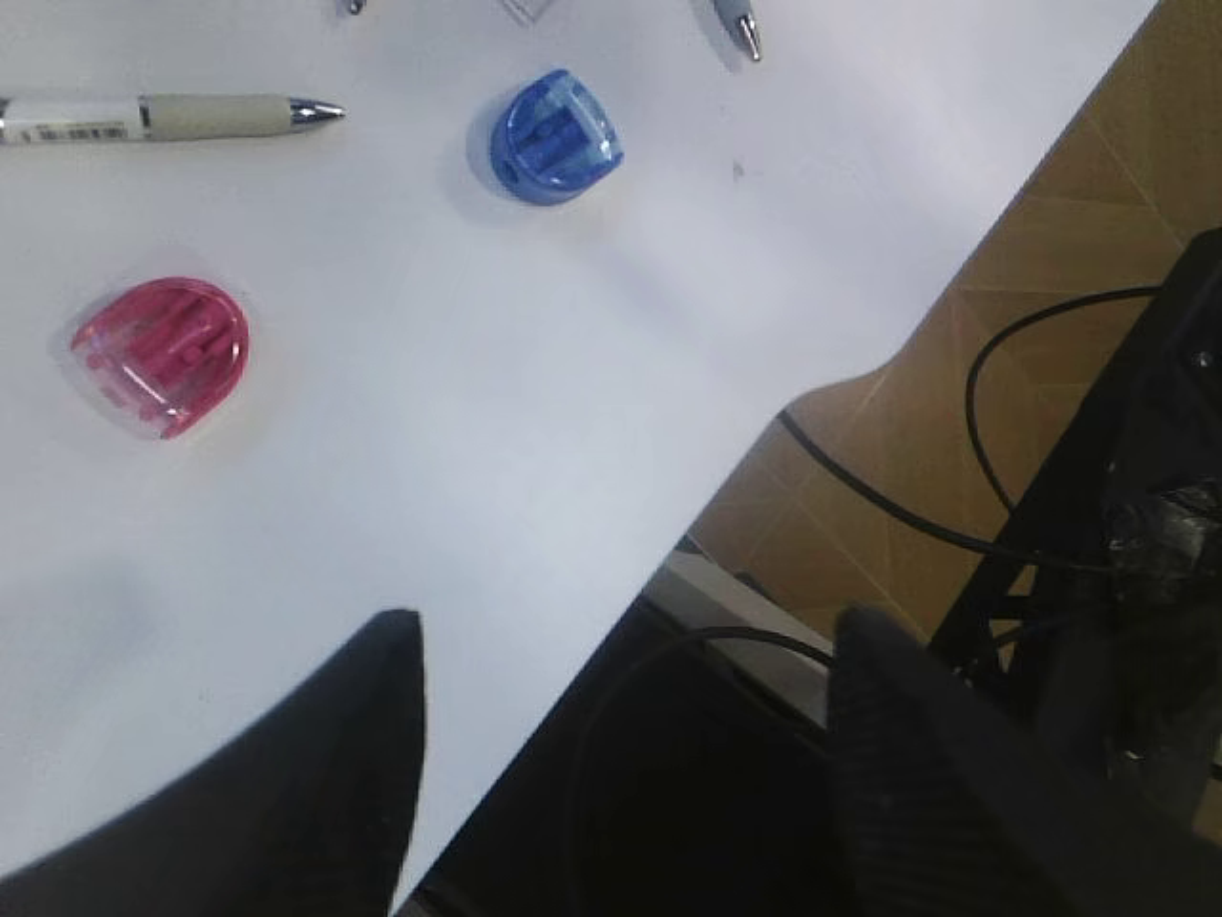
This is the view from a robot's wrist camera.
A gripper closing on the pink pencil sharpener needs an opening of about 0.041 meters.
